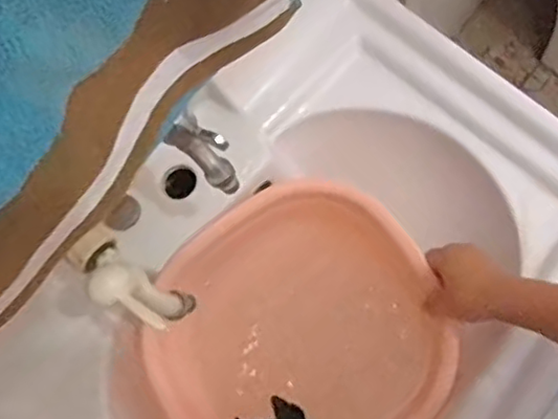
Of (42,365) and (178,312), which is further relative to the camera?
(42,365)

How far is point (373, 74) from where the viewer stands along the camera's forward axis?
693 millimetres

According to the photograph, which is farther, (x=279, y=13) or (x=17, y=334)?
(x=17, y=334)

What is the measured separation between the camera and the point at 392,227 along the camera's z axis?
2.083ft

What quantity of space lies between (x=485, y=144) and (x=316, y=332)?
26.3 cm

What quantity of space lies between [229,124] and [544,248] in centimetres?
35.6

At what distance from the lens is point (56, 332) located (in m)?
0.653

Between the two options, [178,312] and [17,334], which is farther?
[17,334]

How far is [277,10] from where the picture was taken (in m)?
0.378

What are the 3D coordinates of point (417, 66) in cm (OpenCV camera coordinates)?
(15.2, -15.7, 67.1)

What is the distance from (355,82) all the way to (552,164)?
0.233 m

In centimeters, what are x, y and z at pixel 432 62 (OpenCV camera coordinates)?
(16.8, -16.0, 66.2)

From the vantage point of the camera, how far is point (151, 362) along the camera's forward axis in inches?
25.75

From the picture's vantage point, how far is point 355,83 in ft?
2.299

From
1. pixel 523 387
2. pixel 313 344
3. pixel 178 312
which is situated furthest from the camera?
pixel 313 344

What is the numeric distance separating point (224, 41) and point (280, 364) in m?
0.384

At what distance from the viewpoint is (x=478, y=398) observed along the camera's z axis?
0.624 m

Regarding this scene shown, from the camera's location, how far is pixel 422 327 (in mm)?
657

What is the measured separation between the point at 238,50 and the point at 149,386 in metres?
0.373

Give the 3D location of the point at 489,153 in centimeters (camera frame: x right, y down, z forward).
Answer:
(22.4, -5.9, 65.0)

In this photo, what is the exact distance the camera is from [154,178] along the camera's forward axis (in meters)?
0.669

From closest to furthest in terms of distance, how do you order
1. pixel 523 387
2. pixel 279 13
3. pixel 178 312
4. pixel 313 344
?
pixel 279 13 → pixel 178 312 → pixel 523 387 → pixel 313 344

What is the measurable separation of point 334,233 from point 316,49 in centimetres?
20.9
